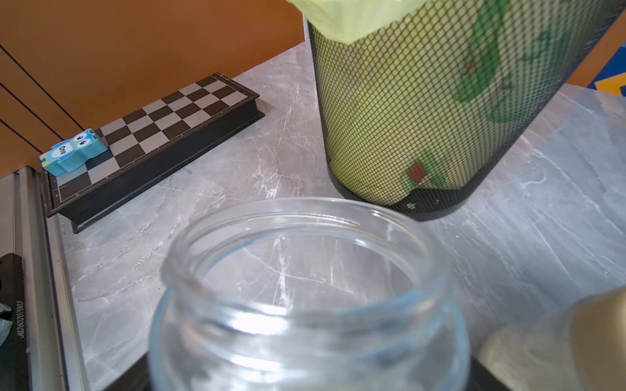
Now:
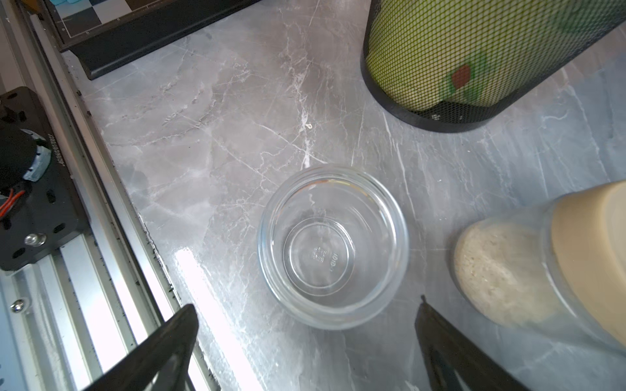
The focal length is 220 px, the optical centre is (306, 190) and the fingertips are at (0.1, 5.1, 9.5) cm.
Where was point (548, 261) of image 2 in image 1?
out of view
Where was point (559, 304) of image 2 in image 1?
out of view
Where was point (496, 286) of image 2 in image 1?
out of view
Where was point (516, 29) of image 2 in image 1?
[448, 127]
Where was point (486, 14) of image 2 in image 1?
[416, 118]
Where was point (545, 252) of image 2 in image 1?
out of view
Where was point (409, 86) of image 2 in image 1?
[374, 187]
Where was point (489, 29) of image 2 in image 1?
[422, 130]
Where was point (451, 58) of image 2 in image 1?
[400, 160]
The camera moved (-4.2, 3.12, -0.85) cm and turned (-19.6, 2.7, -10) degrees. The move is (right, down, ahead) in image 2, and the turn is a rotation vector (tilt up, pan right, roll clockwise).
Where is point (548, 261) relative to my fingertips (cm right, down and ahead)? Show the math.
In image 1: out of view, so can't triangulate
Depth ≈ 12.2 cm
Right of the camera ≈ 13.5 cm
Down from the camera ≈ 3.7 cm
Offset = (right, down, depth) - fingertips = (13.5, 3.7, 12.2) - (0.1, 5.1, 9.5) = (13.4, -1.4, 2.7) cm
Would closing now pinch that exact spot? no
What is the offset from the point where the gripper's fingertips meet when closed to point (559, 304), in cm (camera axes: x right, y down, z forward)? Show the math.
In image 1: out of view, so can't triangulate
Depth ≈ 12.3 cm
Right of the camera ≈ 14.2 cm
Down from the camera ≈ 5.9 cm
Offset = (right, down, depth) - fingertips = (14.2, 5.9, 12.3) - (0.1, 5.1, 9.5) = (14.1, 0.8, 2.8) cm
Would closing now pinch that exact spot? no
